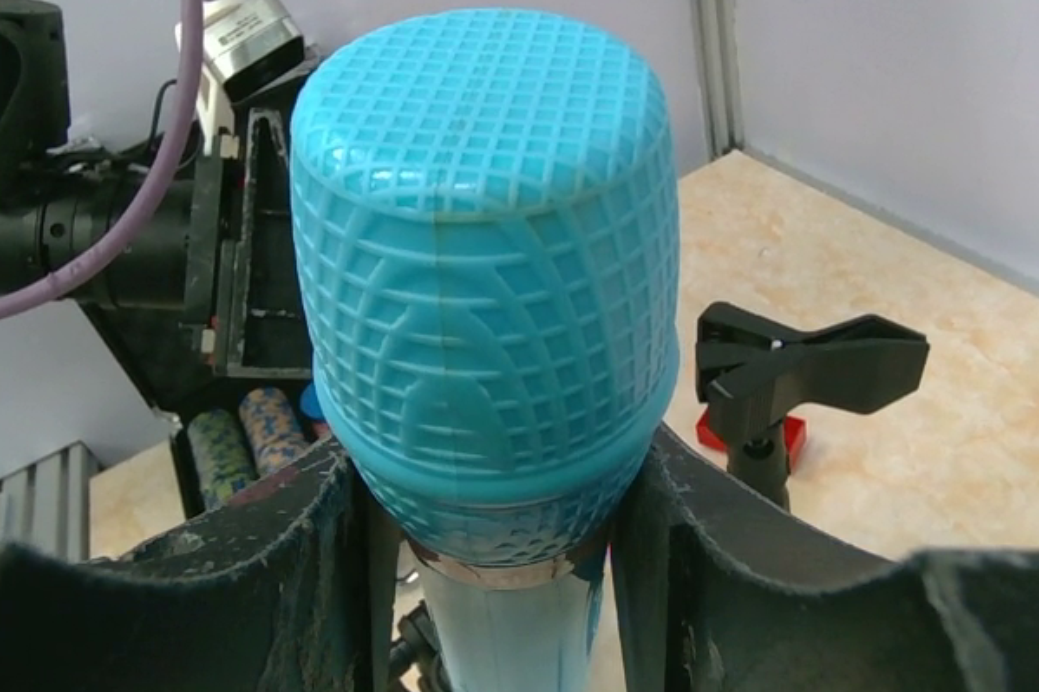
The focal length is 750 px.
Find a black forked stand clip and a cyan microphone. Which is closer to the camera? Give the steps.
Black forked stand clip: pixel (776, 368), depth ≈ 25.8 cm
Cyan microphone: pixel (484, 174), depth ≈ 6.7 cm
Depths: 6.7 < 25.8
Closer: cyan microphone
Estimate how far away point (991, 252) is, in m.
0.608
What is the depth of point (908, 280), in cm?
59.6
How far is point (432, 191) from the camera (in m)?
0.066
